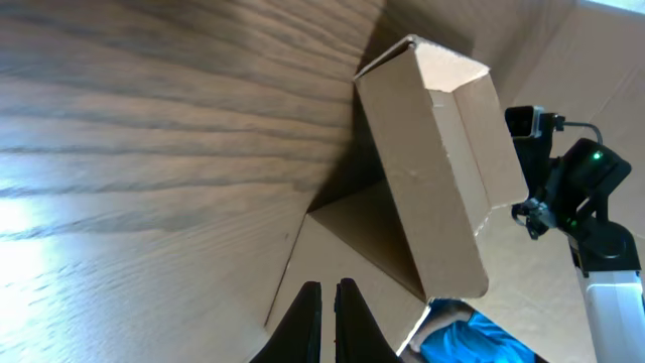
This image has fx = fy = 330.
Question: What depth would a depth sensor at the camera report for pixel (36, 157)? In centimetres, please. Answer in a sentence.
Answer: That's 8.7 centimetres.

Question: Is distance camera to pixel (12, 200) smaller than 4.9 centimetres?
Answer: no

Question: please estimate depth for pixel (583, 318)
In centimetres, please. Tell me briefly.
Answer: Maybe 80.7 centimetres.

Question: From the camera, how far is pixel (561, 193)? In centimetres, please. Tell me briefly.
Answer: Roughly 43.5 centimetres from the viewpoint.

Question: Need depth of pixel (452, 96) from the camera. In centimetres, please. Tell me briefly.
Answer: Roughly 33.6 centimetres from the viewpoint.

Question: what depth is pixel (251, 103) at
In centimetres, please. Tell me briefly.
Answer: Somewhere near 13.9 centimetres.

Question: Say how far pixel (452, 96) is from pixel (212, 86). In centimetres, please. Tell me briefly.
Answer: Just about 28.1 centimetres.

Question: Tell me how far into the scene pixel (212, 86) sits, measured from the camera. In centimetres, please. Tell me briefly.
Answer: Somewhere near 11.9 centimetres.

